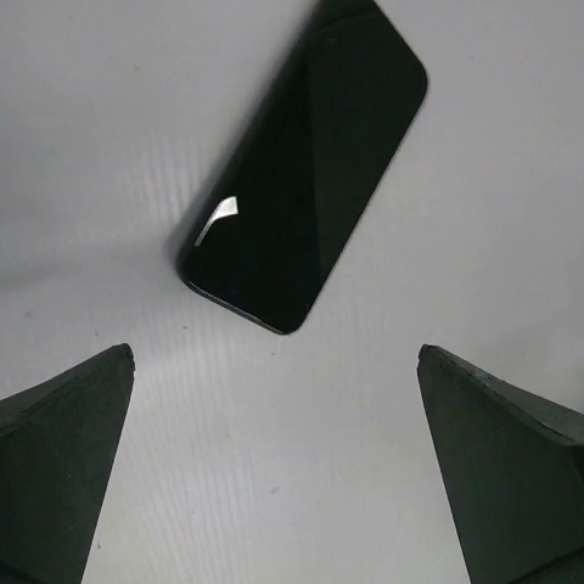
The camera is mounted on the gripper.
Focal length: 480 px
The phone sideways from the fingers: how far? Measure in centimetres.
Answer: right 1.0 centimetres
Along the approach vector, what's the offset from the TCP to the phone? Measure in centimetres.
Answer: 9.2 centimetres
